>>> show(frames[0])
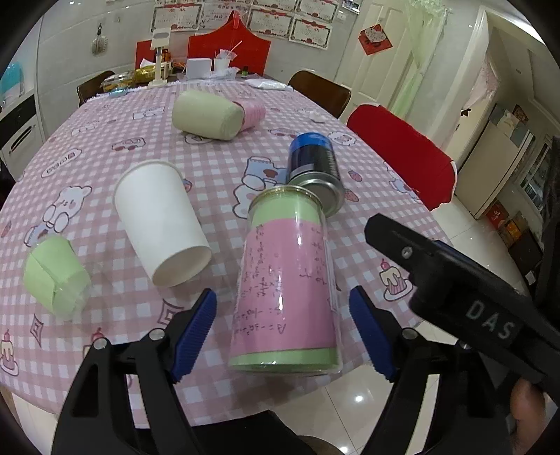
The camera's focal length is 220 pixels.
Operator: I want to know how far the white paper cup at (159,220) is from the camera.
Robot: That's 133 mm.
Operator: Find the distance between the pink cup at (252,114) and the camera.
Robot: The pink cup at (252,114) sits about 336 mm away.
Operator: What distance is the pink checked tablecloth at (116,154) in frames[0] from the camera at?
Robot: Estimated at 255 mm.
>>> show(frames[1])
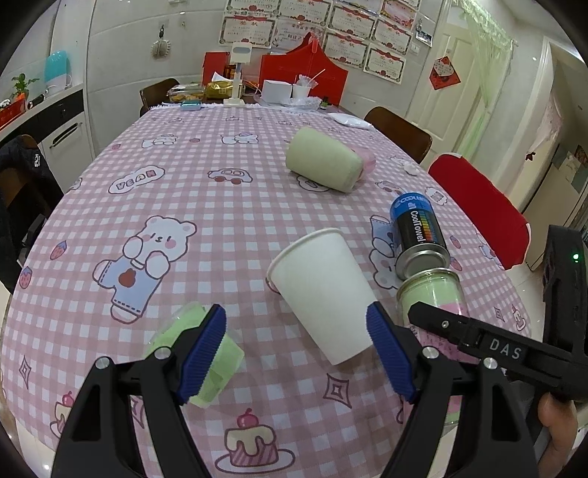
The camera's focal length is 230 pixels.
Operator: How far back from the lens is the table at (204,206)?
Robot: I'd estimate 269 mm.
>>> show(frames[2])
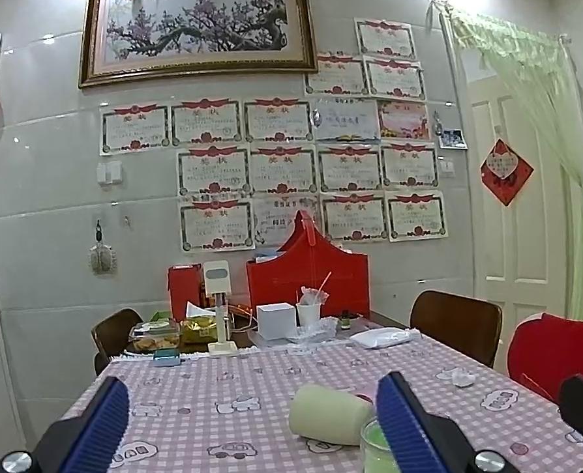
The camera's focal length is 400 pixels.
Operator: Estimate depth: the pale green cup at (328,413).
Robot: Maybe 494 mm.
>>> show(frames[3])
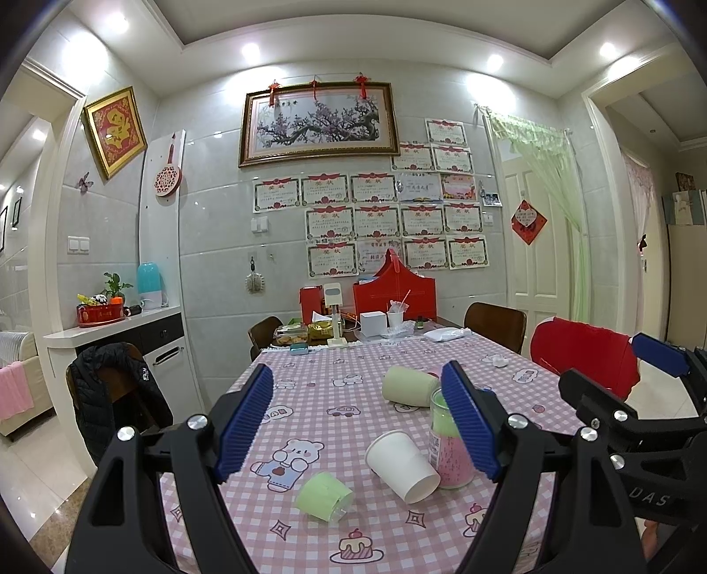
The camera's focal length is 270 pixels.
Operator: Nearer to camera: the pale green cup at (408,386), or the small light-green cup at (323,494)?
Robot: It looks like the small light-green cup is nearer.
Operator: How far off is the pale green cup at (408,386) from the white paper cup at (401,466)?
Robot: 233 mm
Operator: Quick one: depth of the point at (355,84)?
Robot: 1400 mm.
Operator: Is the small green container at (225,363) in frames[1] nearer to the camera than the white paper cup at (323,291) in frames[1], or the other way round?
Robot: The small green container, I think.
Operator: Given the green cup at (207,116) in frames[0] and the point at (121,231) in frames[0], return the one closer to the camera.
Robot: The point at (121,231) in frames[0] is closer to the camera.
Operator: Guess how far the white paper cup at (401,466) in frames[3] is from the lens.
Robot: I'd estimate 278 mm.
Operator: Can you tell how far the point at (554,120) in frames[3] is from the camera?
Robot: Roughly 1545 mm.
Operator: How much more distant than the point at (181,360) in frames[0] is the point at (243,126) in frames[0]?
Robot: by 270 mm
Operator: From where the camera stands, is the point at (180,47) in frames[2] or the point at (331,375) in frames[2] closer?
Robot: The point at (331,375) in frames[2] is closer.
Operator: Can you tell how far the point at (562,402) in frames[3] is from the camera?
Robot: It's 405 mm away.
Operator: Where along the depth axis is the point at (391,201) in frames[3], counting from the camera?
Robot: Somewhere near 1507 mm.
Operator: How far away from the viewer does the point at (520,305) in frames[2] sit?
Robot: Looks like 2267 mm.
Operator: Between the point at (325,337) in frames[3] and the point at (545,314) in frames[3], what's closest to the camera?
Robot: Should be the point at (325,337) in frames[3].
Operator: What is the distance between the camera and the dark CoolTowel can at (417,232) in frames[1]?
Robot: The camera is 222 mm from the dark CoolTowel can at (417,232) in frames[1].
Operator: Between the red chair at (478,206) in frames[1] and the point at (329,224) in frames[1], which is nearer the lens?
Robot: It looks like the point at (329,224) in frames[1] is nearer.
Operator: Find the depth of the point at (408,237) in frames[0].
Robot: Somewhere near 88 mm.
